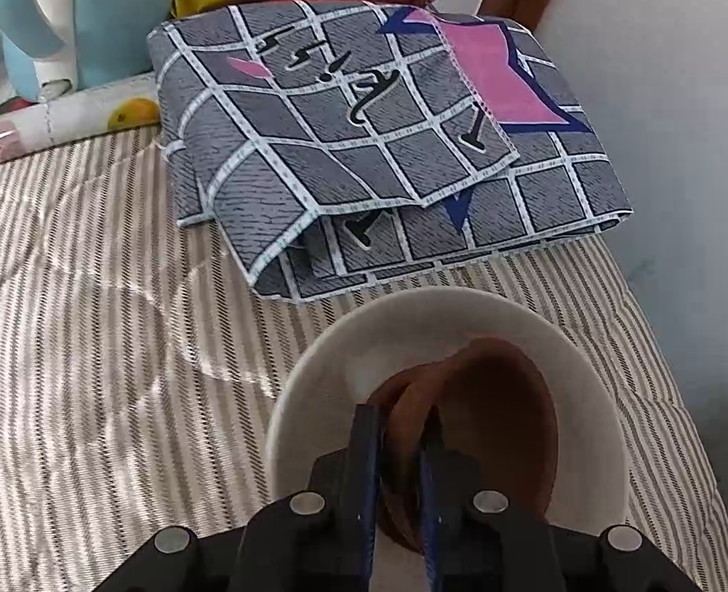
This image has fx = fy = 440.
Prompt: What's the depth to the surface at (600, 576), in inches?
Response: About 2.1 inches

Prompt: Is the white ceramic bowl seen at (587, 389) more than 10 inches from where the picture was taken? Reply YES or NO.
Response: NO

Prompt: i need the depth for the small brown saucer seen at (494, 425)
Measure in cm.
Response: About 13.3 centimeters

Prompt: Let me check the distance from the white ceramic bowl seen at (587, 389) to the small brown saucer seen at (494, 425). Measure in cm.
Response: About 4.3 centimeters

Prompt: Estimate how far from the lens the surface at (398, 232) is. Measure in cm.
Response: About 22.6 centimeters

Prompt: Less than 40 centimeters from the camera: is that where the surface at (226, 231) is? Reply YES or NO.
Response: YES

